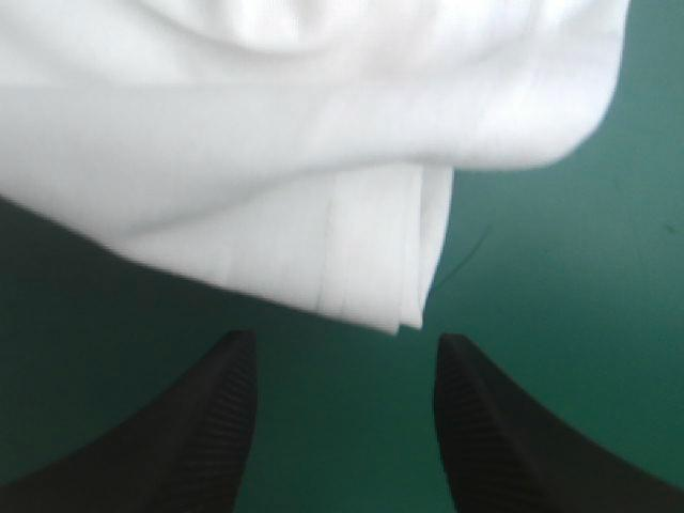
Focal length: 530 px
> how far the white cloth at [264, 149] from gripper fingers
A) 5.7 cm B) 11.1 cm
A) 5.7 cm
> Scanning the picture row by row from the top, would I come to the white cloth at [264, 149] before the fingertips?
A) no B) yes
B) yes
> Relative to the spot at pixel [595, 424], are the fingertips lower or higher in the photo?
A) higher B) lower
A) higher
